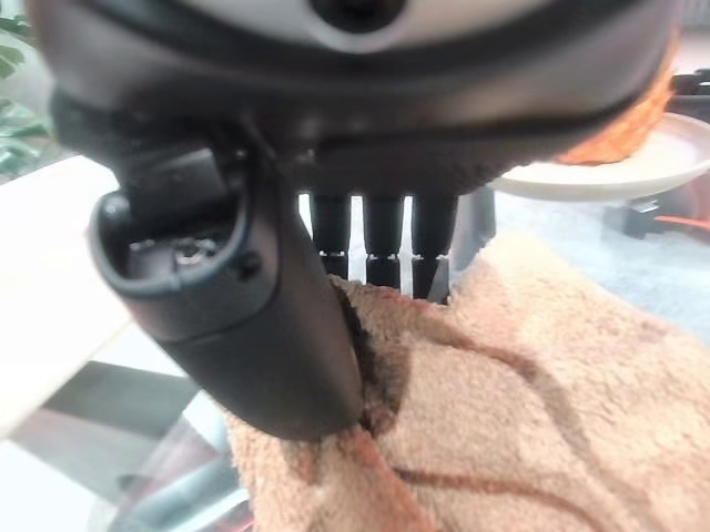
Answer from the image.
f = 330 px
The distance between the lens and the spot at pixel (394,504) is 69 millimeters.
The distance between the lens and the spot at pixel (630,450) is 74 millimeters.
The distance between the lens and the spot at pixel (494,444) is 76 millimeters.
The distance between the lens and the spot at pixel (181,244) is 53 millimeters.
